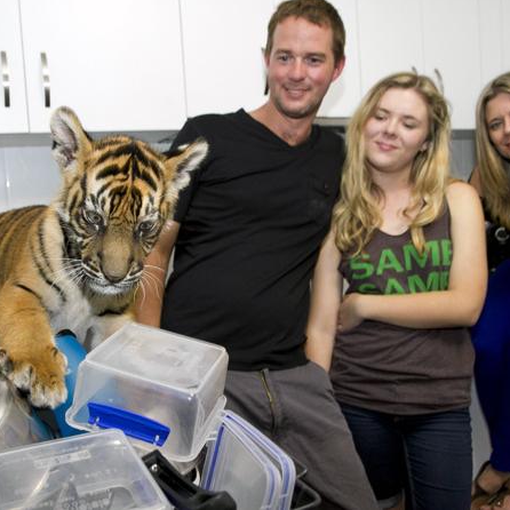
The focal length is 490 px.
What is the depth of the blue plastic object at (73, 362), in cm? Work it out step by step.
Edge pixels: (70, 331), (67, 436)
True size: about 16.1 cm
Size in pixels = sqrt((70 - 67)^2 + (436 - 331)^2) = 105 px
Distance = focal length * true size / size in pixels = 490 * 16.1 / 105 = 75.1 cm
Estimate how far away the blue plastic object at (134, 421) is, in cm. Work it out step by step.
Edge pixels: (87, 410), (168, 436)
True size: about 10.7 cm
Size in pixels = sqrt((168 - 87)^2 + (436 - 410)^2) = 85 px
Distance = focal length * true size / size in pixels = 490 * 10.7 / 85 = 61.7 cm
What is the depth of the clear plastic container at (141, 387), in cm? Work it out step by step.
Edge pixels: (78, 368), (223, 409)
True size: about 20.0 cm
Size in pixels = sqrt((223 - 78)^2 + (409 - 368)^2) = 151 px
Distance = focal length * true size / size in pixels = 490 * 20.0 / 151 = 64.9 cm
